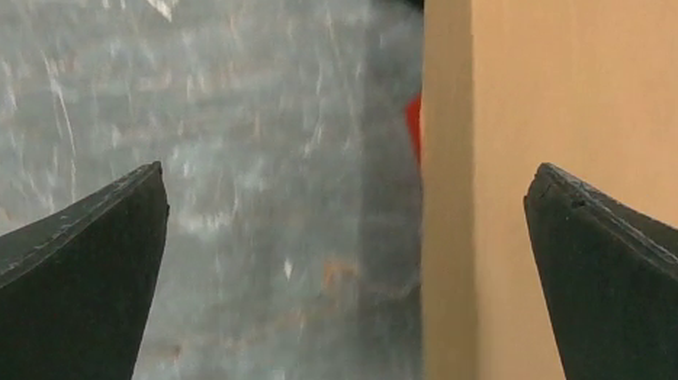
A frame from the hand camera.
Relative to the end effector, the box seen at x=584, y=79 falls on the right.
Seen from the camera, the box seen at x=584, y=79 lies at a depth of 23 cm.
